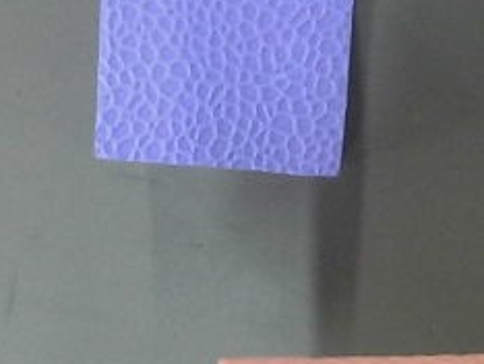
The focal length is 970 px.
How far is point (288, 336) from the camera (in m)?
0.300
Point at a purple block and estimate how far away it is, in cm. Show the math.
Position in the image: (224, 63)
Edges: (101, 35), (348, 52)
Size in the image = sqrt((348 - 101)**2 + (52 - 35)**2) = 248 px
True size ~ 5.9 cm
Depth = focal length * true size / size in the image = 970 * 5.9 / 248 = 23.1 cm
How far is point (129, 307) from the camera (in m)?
0.298
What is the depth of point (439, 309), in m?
0.300
